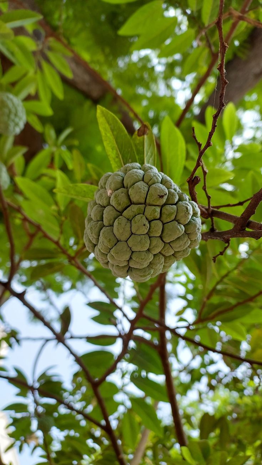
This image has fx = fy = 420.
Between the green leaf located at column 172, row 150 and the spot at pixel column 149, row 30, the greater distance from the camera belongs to the spot at pixel column 149, row 30.
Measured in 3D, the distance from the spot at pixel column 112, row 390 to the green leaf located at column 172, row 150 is 34 cm.
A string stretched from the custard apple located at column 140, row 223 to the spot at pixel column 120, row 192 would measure 3 cm.
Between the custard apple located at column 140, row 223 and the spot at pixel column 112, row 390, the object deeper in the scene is the spot at pixel column 112, row 390.
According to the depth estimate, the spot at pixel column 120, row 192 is 32 cm from the camera.
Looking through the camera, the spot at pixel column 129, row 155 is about 37 cm away.
